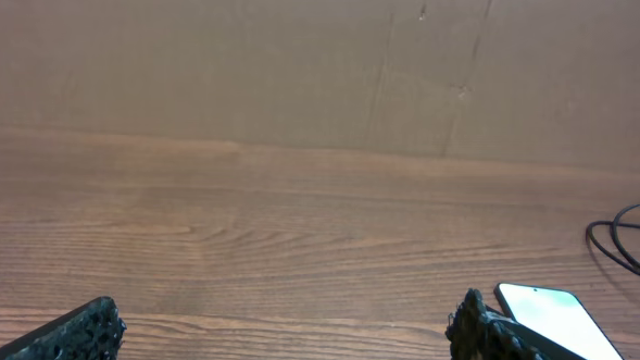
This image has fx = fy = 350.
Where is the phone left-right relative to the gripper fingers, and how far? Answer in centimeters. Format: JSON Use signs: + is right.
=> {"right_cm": 23.5}
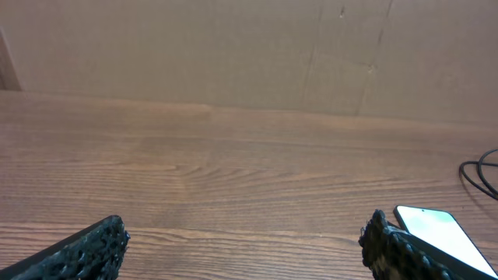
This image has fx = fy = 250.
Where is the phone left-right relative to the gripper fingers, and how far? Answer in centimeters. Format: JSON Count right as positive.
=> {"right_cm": 23.5}
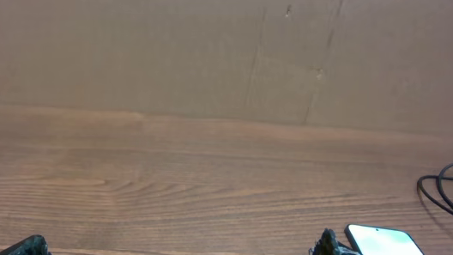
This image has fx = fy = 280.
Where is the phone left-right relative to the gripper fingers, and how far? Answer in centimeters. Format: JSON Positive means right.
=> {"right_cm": 23.5}
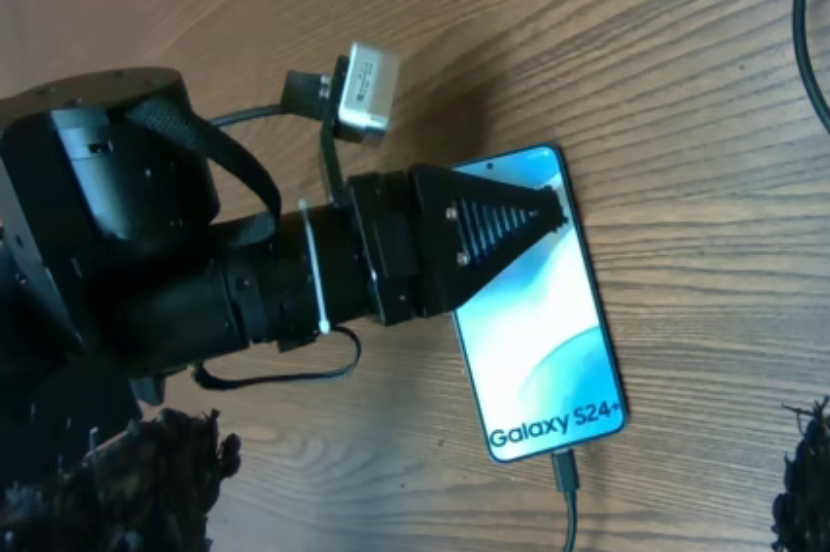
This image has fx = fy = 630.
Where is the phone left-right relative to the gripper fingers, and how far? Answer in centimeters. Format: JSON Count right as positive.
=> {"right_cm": 0.9}
